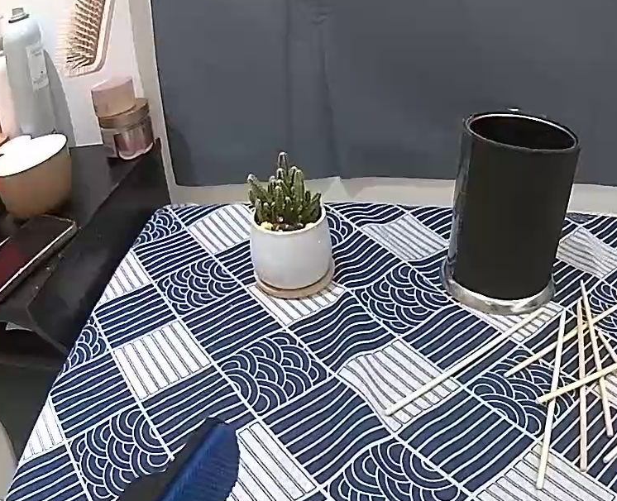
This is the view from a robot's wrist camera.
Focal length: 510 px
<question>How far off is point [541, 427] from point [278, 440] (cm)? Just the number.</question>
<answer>19.9</answer>
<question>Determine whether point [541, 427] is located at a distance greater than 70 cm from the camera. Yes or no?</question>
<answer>No</answer>
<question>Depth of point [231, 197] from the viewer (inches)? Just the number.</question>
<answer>28.5</answer>
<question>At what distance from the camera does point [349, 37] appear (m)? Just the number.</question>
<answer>0.581</answer>
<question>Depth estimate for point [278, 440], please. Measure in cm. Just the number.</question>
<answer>35.9</answer>
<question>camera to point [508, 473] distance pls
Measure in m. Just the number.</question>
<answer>0.311</answer>
